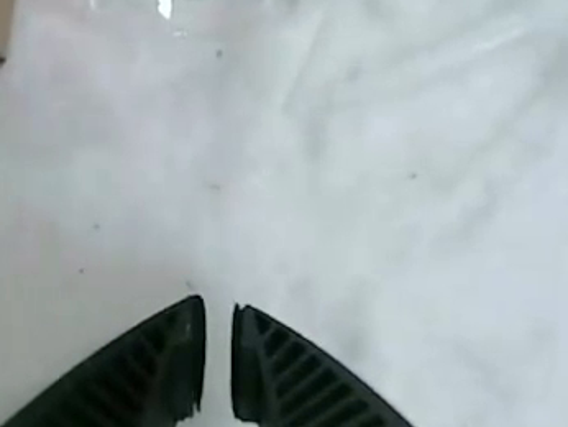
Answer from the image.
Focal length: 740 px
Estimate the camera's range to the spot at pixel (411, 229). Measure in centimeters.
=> 14.6 centimeters
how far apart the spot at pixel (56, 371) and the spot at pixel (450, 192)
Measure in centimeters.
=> 8.3 centimeters
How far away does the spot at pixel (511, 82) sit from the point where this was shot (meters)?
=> 0.149 meters
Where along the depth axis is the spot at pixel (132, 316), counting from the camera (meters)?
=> 0.139 meters
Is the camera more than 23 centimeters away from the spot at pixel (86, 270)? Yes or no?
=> no
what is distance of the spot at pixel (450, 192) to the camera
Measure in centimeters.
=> 14.7 centimeters
